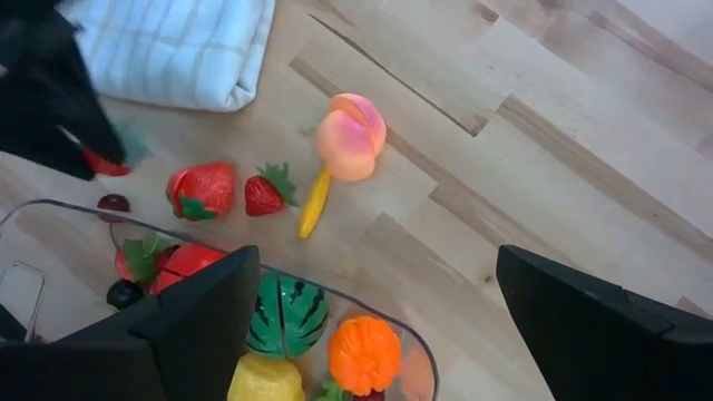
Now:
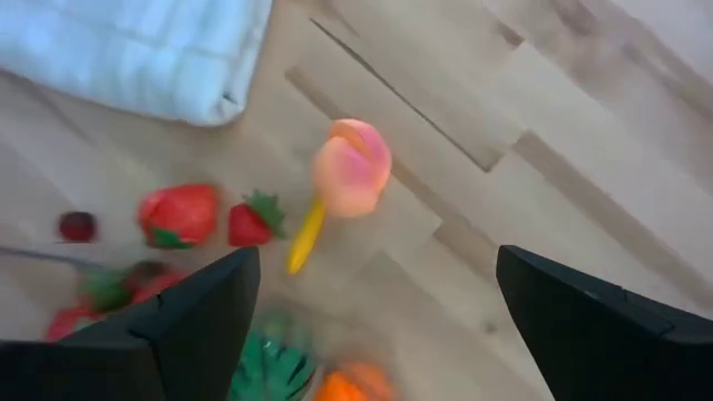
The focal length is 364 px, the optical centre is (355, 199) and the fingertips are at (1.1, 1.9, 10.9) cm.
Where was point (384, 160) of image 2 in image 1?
[379, 127]
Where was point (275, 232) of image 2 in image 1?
[287, 200]
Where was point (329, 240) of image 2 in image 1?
[335, 205]
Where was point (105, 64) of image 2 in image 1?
[135, 64]
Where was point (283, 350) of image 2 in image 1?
[297, 296]
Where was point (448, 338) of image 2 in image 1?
[449, 289]
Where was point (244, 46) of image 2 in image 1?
[253, 41]
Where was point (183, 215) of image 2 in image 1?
[206, 187]
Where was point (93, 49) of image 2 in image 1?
[124, 51]
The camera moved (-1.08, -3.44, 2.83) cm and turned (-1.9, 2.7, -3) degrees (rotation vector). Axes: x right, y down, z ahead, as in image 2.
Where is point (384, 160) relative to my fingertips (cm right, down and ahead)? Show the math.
In image 1: (379, 127)
Lens distortion: small
Without the rotation = (379, 127) rotated by (1.9, -2.7, 3) degrees = (366, 115)
Disparity in y = 115 − 160 = -45 px
Pixels from centre = 115 − 199 = -84 px
Depth = (focal length × move down − pixels from centre × move ahead) ÷ disparity = (364 × (-3.44) − (-84) × 2.83) ÷ (-45) = (-1252.16 − (-237.72)) ÷ (-45) = -1014.44 ÷ (-45) = 22.5 cm
Right of the camera = (x − centre x) × depth ÷ focal length = (384 − 355) × 22.5 ÷ 364 = 1.8 cm
Down from the camera = (y − centre y) × depth ÷ focal length = (160 − 199) × 22.5 ÷ 364 = -2.4 cm
Offset = (right, down, depth) − fingertips = (1.8, -2.4, 22.5) − (1.1, 1.9, 10.9) = (0.7, -4.3, 11.6) cm
Would closing now pinch that exact spot? no
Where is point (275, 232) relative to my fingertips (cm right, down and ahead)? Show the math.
In image 1: (287, 200)
Lens distortion: small
Without the rotation = (287, 200) rotated by (1.9, -2.7, 3) degrees = (269, 184)
Disparity in y = 184 − 232 = -48 px
Pixels from centre = 184 − 199 = -15 px
Depth = (focal length × move down − pixels from centre × move ahead) ÷ disparity = (364 × (-3.44) − (-15) × 2.83) ÷ (-48) = (-1252.16 − (-42.45)) ÷ (-48) = -1209.71 ÷ (-48) = 25.2 cm
Right of the camera = (x − centre x) × depth ÷ focal length = (275 − 355) × 25.2 ÷ 364 = -5.5 cm
Down from the camera = (y − centre y) × depth ÷ focal length = (232 − 199) × 25.2 ÷ 364 = 2.3 cm
Offset = (right, down, depth) − fingertips = (-5.5, 2.3, 25.2) − (1.1, 1.9, 10.9) = (-6.6, 0.4, 14.3) cm
Would closing now pinch that exact spot? no
